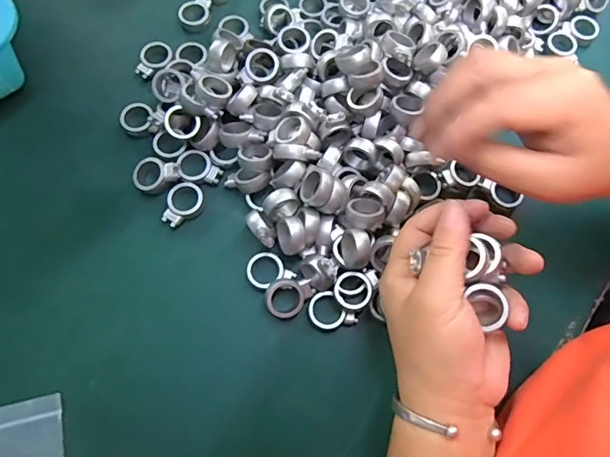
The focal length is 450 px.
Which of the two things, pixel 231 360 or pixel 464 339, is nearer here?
pixel 464 339

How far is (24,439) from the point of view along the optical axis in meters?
0.29

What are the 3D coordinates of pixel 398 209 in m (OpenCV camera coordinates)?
(0.065, -0.014, 0.310)

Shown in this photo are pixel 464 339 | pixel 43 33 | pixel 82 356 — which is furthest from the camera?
pixel 43 33

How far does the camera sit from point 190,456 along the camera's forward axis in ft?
0.97

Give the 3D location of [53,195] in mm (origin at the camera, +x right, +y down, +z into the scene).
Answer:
(-185, -25, 343)

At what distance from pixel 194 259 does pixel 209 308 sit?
1.47 inches

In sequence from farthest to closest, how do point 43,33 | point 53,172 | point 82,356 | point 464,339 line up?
point 43,33
point 53,172
point 82,356
point 464,339

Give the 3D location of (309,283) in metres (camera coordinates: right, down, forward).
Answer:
(0.003, 0.038, 0.316)

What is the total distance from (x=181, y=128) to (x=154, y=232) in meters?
0.08

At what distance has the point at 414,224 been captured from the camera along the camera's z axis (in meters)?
0.26

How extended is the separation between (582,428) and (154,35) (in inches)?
16.05

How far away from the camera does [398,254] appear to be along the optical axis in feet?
0.86

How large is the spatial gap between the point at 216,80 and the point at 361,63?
0.361 ft

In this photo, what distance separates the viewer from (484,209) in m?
0.24

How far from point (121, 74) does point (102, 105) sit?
3.2 centimetres

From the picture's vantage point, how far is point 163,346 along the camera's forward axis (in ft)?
1.03

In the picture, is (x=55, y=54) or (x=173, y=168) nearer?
(x=173, y=168)

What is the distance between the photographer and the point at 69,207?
339 mm

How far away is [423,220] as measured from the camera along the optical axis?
0.26 meters

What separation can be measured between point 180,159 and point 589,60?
14.24 inches

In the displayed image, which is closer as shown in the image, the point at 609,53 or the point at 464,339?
the point at 464,339

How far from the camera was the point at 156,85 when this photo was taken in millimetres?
345
